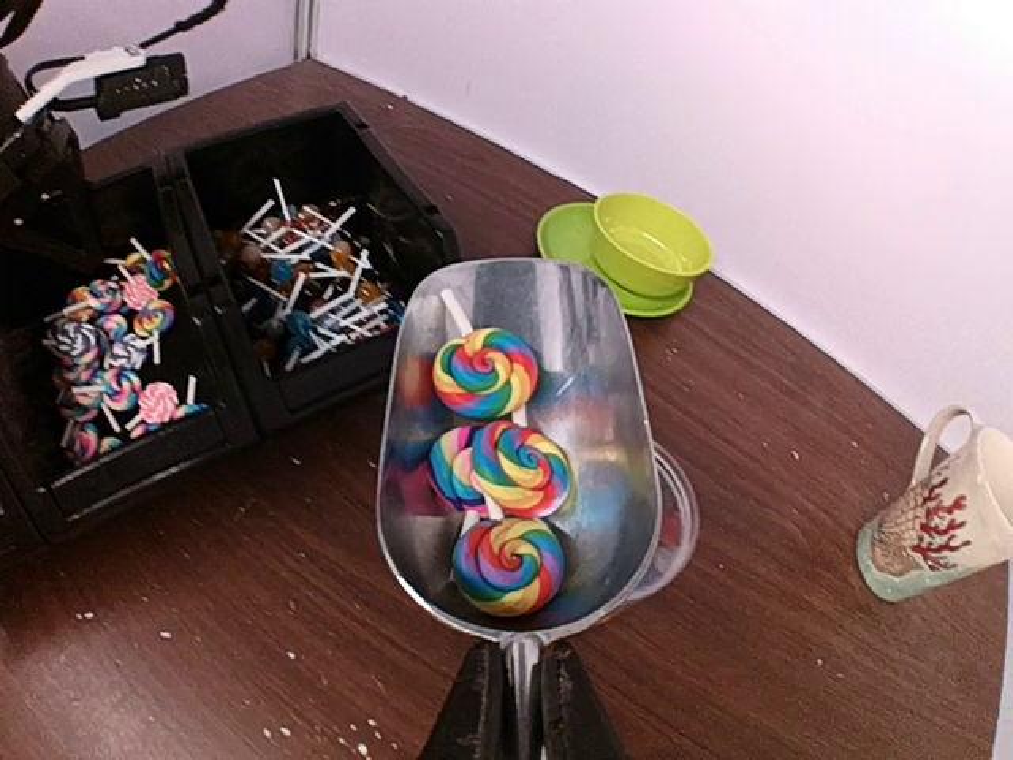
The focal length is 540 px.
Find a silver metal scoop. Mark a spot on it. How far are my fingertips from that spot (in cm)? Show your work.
Where the fingertips would meet: at (523, 664), depth ≈ 9.2 cm
Silver metal scoop: at (589, 407), depth ≈ 12.9 cm
Ahead = object depth − fingertip depth = 12.9 − 9.2 = 3.7 cm
Right of the fingertips ≈ 1.6 cm
Down from the fingertips ≈ -4.7 cm
Distance = √(ahead² + right² + down²) = √(3.7² + 1.6² + (-4.7)²) = 6.2 cm
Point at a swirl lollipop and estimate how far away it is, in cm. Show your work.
Location: (508, 562)
Edges: (453, 567), (564, 567)
Span in pixels = 564 − 453 = 111 px
Actual span ≈ 2.3 cm
Distance = focal length × actual span ÷ span in pixels = 540 × 2.3 ÷ 111 = 11.2 cm
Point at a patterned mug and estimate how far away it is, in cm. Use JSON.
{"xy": [947, 529], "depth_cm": 26.9}
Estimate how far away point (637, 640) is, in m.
0.286
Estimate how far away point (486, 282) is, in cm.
14.4
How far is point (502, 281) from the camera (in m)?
0.144
